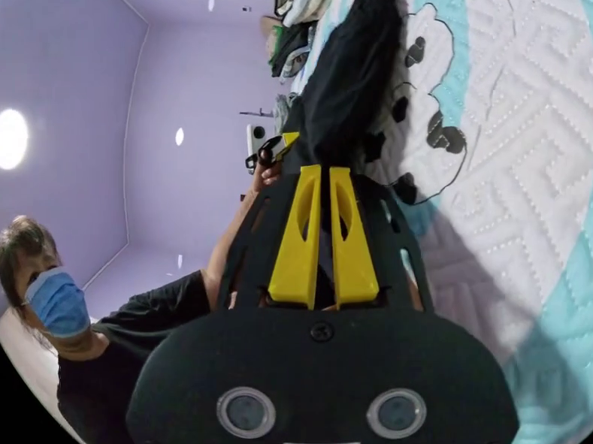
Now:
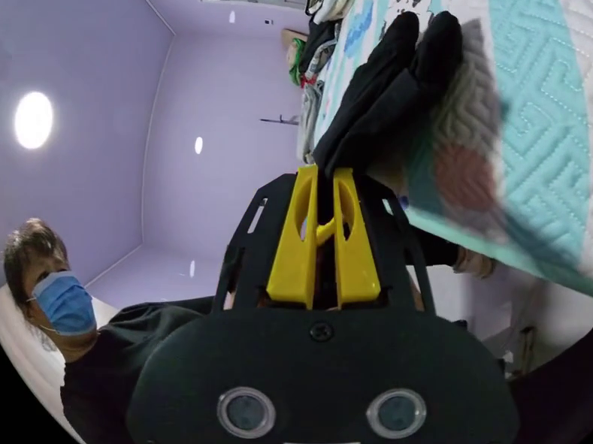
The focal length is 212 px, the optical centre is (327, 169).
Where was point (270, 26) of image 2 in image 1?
[248, 14]
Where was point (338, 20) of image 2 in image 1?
[312, 22]
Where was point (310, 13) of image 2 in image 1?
[280, 14]
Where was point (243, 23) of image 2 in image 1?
[219, 10]
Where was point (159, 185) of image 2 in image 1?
[140, 184]
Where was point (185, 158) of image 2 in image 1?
[164, 155]
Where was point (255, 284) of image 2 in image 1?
on the gripper
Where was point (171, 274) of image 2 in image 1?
[160, 271]
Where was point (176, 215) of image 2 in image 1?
[159, 213]
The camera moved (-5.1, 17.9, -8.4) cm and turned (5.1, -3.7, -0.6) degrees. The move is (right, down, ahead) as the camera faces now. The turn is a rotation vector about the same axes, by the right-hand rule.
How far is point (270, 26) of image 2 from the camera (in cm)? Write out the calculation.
In image 1: (248, 14)
Lens distortion: too large to triangulate
Estimated depth ~ 251.1 cm
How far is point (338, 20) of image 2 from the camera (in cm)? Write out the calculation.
In image 1: (312, 22)
Lens distortion: too large to triangulate
Estimated depth ~ 82.6 cm
